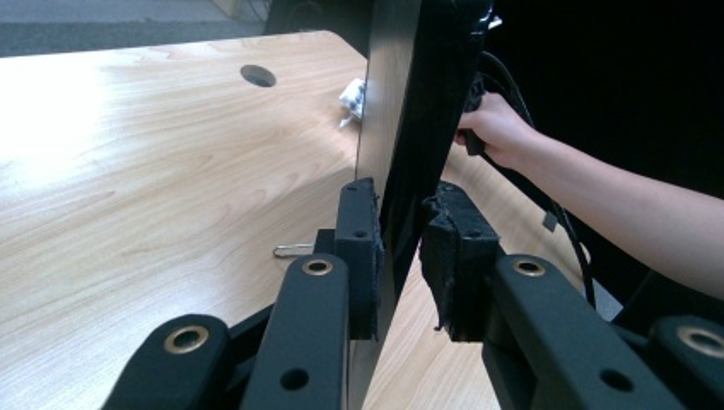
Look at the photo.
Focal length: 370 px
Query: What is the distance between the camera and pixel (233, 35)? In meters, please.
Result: 1.75 m.
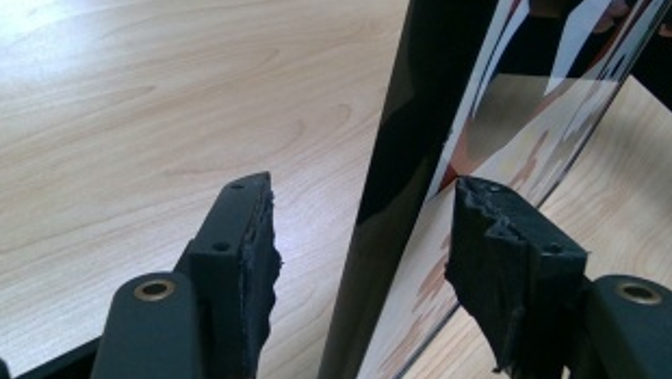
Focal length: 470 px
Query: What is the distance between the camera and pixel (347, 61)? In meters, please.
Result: 0.36 m.
